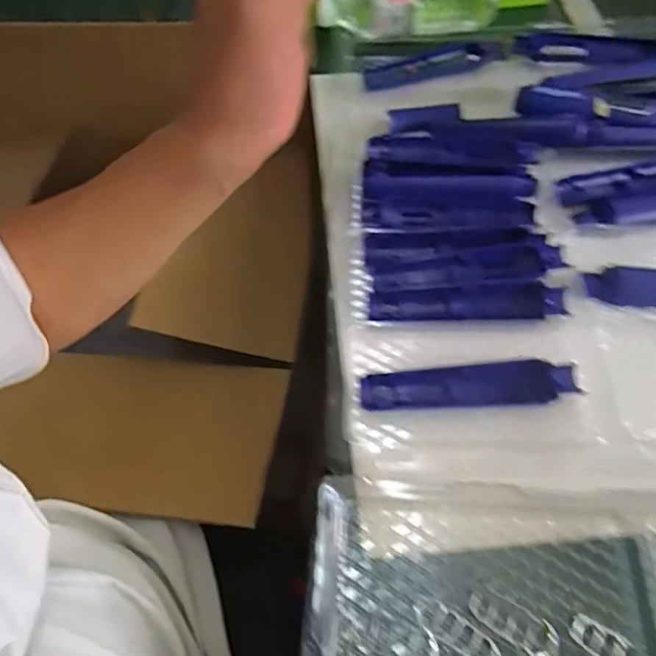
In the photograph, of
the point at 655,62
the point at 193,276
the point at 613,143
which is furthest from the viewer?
the point at 193,276

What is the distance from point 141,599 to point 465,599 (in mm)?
230

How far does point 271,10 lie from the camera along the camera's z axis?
238 millimetres

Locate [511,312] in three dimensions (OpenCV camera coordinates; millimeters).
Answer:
(157, -13, 434)

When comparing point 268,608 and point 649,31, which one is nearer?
point 268,608

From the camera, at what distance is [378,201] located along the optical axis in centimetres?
49.9

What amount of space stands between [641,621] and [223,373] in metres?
0.39

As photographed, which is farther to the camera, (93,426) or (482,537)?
(93,426)

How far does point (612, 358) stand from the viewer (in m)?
0.41

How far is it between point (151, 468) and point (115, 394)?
0.254 ft

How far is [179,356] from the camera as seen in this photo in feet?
1.80

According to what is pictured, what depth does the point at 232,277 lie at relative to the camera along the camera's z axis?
0.85 meters

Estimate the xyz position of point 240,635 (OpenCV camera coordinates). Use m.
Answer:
(-0.073, 0.253, 0.419)

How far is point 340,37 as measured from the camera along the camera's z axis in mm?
653

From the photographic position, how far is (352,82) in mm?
622

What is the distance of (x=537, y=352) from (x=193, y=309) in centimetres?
60.2

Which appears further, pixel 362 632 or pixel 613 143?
pixel 613 143

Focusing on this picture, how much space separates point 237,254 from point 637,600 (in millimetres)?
679

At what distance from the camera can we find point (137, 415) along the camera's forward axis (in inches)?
18.52

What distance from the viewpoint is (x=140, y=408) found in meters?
0.47

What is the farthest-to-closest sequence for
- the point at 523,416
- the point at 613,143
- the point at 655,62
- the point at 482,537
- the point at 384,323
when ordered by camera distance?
the point at 655,62
the point at 613,143
the point at 384,323
the point at 523,416
the point at 482,537

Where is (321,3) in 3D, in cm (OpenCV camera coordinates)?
(-0.9, -42.2, 66.0)

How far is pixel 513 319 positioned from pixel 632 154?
24.5 centimetres
